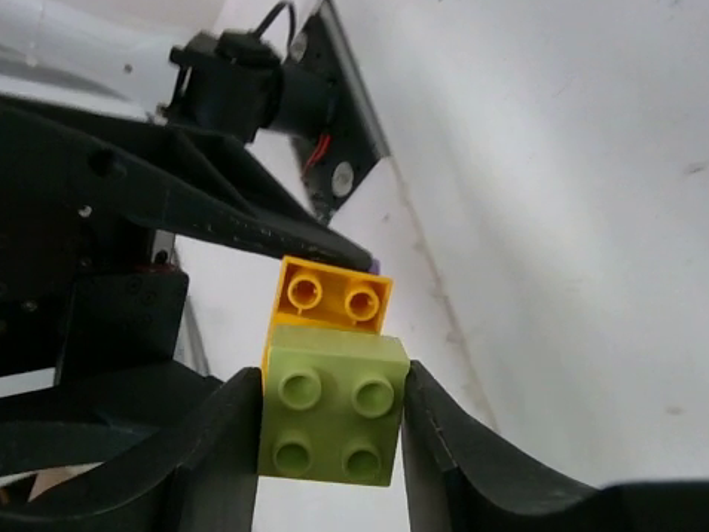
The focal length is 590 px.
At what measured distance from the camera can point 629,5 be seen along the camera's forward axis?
318 mm

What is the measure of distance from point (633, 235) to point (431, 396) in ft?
0.78

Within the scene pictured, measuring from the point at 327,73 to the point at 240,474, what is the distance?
49.7 cm

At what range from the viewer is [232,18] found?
2.494 ft

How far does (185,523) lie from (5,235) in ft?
0.46

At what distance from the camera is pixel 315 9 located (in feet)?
1.91

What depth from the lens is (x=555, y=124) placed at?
1.158 feet

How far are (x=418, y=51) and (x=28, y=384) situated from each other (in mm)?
367

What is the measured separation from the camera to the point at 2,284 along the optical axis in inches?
7.04

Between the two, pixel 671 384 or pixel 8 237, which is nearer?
pixel 8 237

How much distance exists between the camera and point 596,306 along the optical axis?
1.064ft

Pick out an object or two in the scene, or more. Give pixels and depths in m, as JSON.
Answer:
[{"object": "yellow-green brick", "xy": [332, 404], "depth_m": 0.128}, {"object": "orange-yellow brick", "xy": [335, 296], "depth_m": 0.174}]

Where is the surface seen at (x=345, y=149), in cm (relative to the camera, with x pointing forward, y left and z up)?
(52.9, 0.8, 10.3)

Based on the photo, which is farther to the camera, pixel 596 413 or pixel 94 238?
pixel 596 413

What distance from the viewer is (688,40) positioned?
11.48 inches

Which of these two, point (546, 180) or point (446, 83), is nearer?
point (546, 180)

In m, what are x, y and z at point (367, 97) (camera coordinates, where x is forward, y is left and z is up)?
(0.511, -0.011, 0.144)

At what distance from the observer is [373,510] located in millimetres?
473
